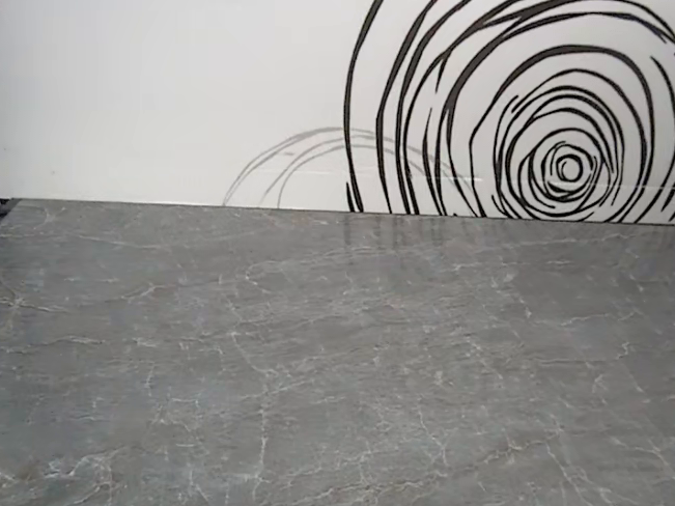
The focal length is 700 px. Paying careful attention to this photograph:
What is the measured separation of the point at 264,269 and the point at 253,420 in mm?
125

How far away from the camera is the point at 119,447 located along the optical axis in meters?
0.301

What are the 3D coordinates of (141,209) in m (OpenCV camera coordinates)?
(-0.129, -0.025, 0.486)

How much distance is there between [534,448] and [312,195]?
0.286 meters

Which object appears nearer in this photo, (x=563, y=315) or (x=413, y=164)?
(x=563, y=315)

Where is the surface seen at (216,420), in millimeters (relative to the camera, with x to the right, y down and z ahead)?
(-53, 71, 314)

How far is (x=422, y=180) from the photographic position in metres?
0.520

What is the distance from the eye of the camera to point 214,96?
511mm

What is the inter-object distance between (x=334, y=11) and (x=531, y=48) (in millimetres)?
137

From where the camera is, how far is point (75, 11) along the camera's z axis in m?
0.497

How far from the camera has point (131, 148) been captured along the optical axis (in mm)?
532

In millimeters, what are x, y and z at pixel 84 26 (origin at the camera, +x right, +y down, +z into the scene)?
(-168, -141, 501)

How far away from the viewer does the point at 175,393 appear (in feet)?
1.079

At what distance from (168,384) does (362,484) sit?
11.0 cm

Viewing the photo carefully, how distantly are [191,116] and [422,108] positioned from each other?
165 millimetres

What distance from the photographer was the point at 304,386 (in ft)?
1.089

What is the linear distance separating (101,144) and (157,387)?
0.837ft

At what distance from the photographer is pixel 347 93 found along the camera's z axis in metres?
0.502

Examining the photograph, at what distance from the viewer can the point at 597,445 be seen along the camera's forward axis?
0.293 m
